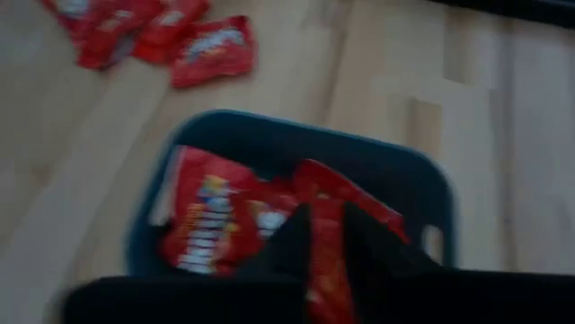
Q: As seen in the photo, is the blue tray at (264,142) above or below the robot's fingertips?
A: above
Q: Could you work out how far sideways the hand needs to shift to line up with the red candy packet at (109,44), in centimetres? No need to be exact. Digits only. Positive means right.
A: -17
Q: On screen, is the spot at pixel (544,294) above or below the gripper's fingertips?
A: below
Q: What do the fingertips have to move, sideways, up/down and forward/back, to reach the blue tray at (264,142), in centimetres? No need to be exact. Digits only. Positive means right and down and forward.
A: (-3, 0, 8)
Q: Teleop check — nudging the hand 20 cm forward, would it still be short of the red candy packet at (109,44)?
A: nope
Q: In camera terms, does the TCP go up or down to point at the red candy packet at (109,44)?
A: up
